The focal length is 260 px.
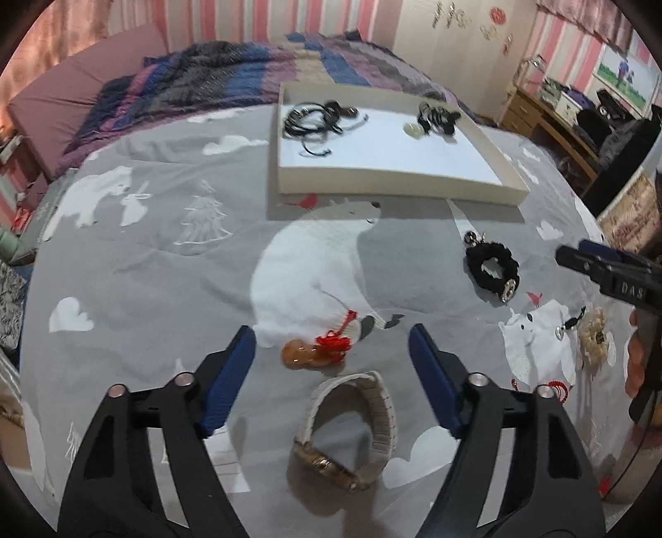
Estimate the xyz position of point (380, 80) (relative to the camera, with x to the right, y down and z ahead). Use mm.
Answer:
(244, -899, 1003)

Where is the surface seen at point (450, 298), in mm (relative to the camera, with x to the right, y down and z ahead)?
(102, 29, 200)

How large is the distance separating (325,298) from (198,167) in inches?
8.14

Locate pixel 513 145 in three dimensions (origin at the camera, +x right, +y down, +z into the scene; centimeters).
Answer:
(40.1, -26.2, 41.0)

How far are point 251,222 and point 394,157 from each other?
0.196 meters

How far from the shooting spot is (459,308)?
0.196m

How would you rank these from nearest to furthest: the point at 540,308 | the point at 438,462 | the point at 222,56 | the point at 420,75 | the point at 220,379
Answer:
the point at 220,379
the point at 438,462
the point at 540,308
the point at 222,56
the point at 420,75

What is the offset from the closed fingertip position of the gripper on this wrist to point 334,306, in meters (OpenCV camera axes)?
(0.003, -0.004, 0.055)

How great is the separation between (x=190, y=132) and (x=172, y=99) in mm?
905

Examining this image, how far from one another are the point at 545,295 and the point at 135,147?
576 millimetres

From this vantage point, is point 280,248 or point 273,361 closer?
point 273,361

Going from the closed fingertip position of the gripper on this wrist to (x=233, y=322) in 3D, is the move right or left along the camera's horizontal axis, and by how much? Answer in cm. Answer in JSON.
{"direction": "left", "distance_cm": 6.9}

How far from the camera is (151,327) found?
0.507ft

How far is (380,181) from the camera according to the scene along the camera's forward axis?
0.770 ft

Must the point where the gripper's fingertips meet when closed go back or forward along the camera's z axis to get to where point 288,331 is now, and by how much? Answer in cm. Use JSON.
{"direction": "forward", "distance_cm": 4.1}

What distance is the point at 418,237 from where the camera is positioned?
0.230m

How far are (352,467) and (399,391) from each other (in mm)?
63

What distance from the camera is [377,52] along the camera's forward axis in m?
1.445

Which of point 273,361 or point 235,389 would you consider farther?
point 273,361

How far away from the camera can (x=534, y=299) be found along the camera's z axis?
0.693ft

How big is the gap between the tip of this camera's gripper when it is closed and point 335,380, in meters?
0.032

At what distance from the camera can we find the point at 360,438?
0.454 ft

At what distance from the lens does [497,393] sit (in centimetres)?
5.5

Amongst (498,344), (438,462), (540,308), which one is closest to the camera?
(438,462)

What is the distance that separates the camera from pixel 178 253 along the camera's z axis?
0.190 m

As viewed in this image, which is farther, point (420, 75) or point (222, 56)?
point (420, 75)

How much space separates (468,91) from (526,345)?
9.736 ft
